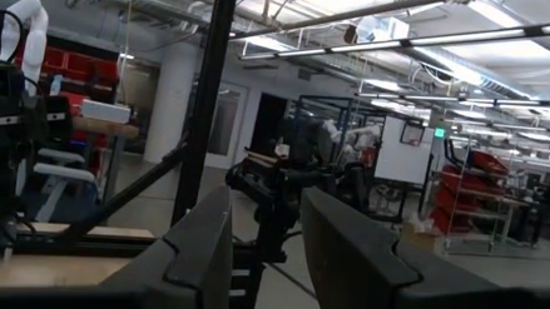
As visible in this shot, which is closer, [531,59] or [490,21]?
[490,21]

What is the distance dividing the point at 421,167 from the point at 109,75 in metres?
3.844

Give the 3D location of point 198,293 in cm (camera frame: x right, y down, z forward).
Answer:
(-1.1, 2.0, 5.7)

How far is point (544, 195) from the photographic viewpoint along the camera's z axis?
5.388 metres

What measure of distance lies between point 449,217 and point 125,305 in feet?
18.667

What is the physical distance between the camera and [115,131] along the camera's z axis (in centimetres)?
236.0

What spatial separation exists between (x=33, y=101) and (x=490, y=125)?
590.4cm

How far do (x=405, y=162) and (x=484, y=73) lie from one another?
5.282ft

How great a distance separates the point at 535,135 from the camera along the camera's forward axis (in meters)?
5.566

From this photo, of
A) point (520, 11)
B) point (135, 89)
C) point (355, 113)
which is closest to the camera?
point (520, 11)

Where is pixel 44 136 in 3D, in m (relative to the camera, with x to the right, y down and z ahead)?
(-0.317, -0.024, 0.524)

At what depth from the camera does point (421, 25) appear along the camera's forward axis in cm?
491.8

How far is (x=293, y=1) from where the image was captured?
4.770 meters

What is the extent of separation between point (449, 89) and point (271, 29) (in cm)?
247.2

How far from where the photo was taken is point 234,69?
16.275ft

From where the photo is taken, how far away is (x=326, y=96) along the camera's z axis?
17.239ft

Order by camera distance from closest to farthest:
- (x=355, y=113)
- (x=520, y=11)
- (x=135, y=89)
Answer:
(x=520, y=11)
(x=135, y=89)
(x=355, y=113)

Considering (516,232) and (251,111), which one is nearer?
(251,111)

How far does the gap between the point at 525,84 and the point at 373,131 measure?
2058mm

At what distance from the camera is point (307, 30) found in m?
5.166

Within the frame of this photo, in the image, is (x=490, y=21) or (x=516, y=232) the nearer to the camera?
(x=490, y=21)

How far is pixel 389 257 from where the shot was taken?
0.232ft

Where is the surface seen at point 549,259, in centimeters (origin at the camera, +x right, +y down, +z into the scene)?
(333.2, 128.1, 536.8)
